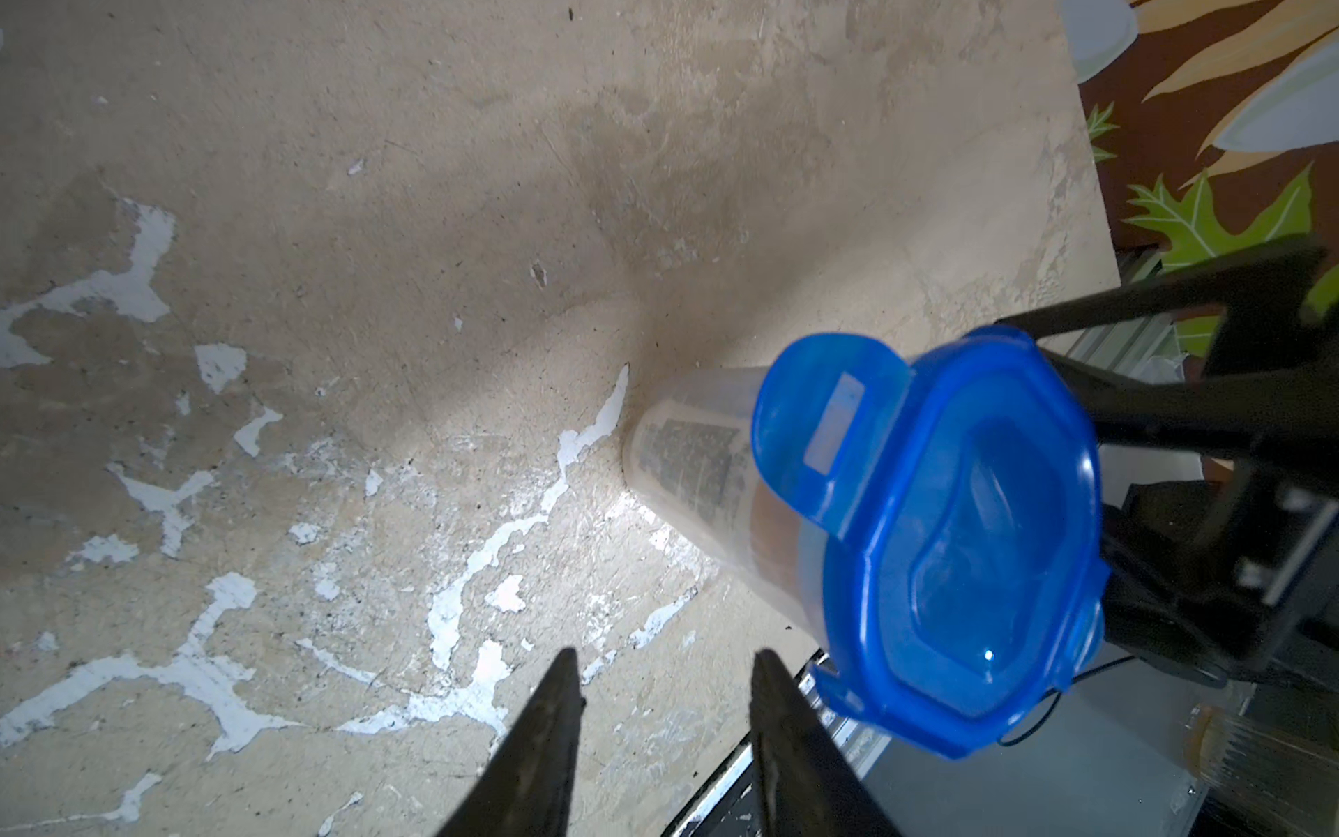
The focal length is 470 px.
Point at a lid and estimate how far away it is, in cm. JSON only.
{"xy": [936, 460], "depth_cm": 9.1}
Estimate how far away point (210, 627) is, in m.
0.161
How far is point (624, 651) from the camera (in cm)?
22.8
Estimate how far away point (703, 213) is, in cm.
22.9
